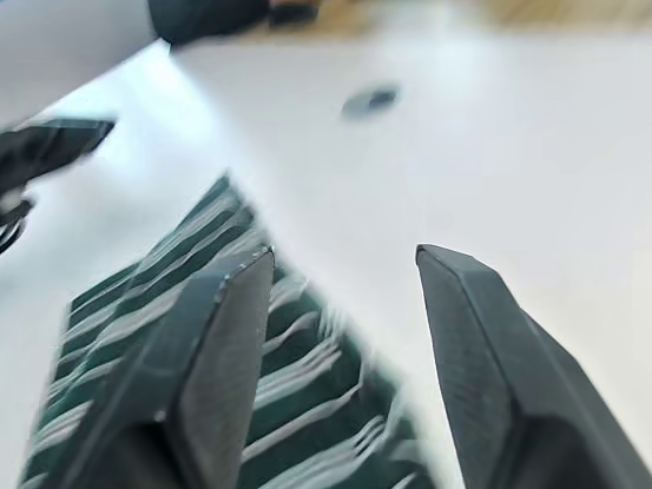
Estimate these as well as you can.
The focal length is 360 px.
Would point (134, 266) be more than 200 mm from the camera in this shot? Yes
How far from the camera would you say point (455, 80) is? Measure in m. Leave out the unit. 0.346
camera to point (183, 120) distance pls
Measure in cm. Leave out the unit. 49.1
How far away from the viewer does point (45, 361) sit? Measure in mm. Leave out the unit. 249
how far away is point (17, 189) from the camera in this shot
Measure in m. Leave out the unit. 0.277
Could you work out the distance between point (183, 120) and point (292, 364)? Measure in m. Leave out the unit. 0.420
